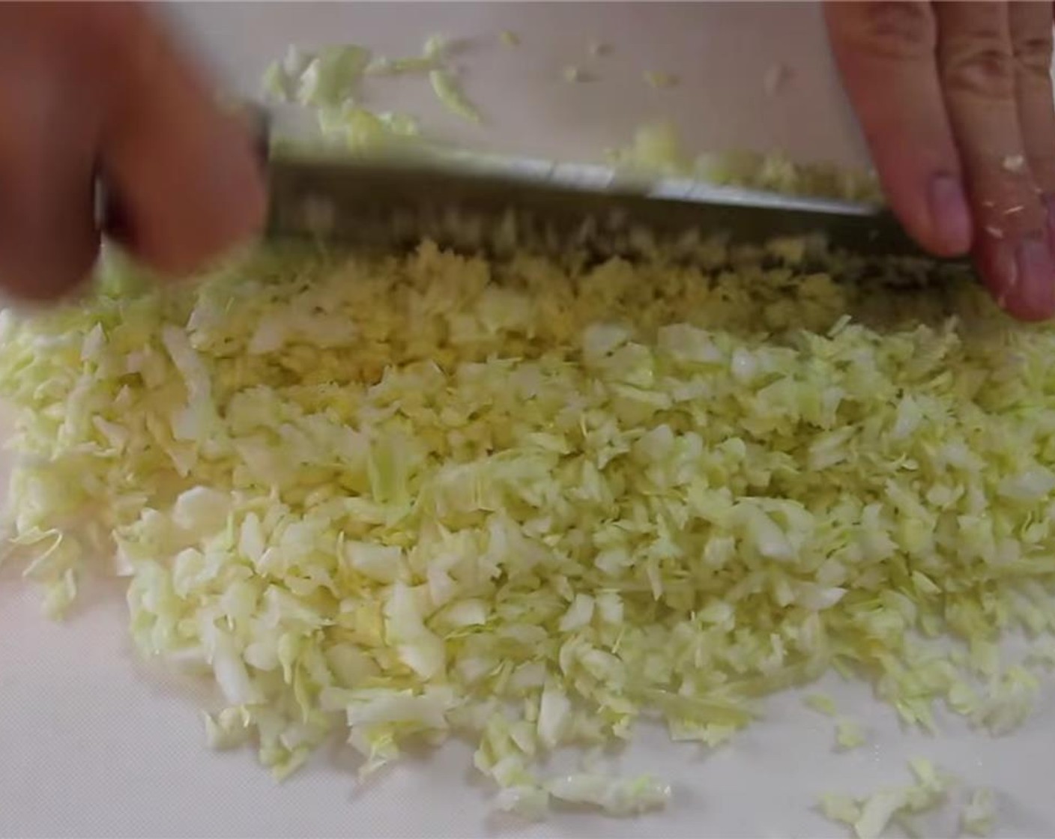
The surface at (96,505) and the knife at (527,207) are 12 cm apart.
Looking through the camera, the knife is about 48 cm away.
Measured from the camera, the surface at (96,505) is 47 cm away.
The estimated distance from the surface at (695,333) to the surface at (139,700) is 15 cm.
In camera coordinates, the surface at (695,333) has a depth of 47 cm.
